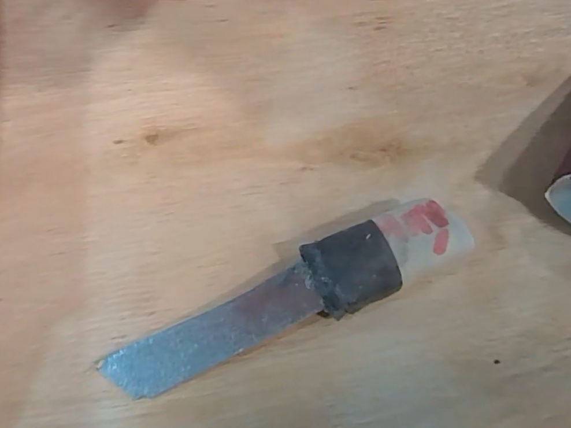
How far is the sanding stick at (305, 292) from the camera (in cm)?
12.4
